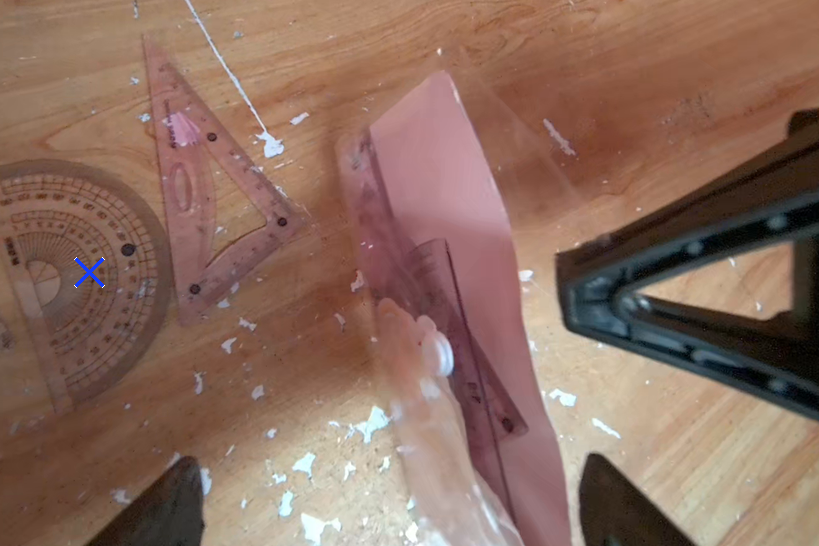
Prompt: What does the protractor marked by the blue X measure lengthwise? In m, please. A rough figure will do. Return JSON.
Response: {"result_m": 0.09}

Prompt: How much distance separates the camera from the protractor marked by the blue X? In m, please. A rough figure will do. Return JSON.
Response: {"result_m": 0.17}

